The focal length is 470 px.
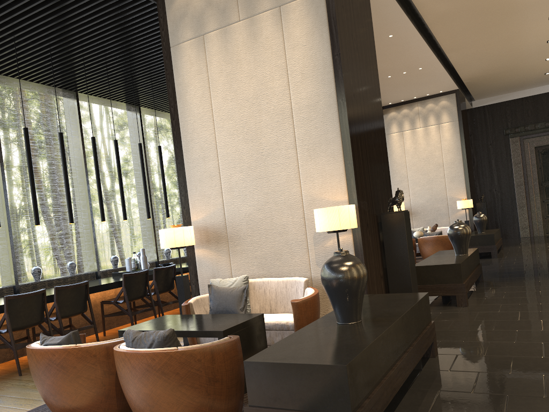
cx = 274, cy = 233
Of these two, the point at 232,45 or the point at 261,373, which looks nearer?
the point at 261,373

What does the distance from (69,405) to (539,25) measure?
9.99 m

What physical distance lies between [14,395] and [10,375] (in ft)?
2.71

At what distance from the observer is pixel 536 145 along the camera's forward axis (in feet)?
46.2

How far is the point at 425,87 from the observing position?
11.7m

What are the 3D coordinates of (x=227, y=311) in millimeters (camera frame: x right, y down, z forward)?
(-456, 751, 4616)

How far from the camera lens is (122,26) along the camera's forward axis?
5967 mm

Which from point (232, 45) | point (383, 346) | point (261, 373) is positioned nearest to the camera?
point (261, 373)

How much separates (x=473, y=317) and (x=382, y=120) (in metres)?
2.41

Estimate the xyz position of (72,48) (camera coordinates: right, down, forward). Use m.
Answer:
(-2.75, -2.52, 6.45)

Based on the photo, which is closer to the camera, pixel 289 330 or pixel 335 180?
pixel 289 330

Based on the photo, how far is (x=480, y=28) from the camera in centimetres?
875

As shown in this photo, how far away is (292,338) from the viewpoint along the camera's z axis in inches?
113

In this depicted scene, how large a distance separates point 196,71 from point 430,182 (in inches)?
355

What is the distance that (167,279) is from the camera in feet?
22.9

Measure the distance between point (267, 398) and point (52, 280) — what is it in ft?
20.4

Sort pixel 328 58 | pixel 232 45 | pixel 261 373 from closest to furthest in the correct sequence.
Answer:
pixel 261 373
pixel 328 58
pixel 232 45

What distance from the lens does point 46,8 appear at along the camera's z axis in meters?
5.40

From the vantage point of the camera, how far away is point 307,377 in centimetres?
232

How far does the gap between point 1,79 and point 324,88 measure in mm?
5363

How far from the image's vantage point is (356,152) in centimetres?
457

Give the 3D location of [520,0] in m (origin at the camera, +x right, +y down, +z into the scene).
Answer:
(4.00, -3.80, 7.73)
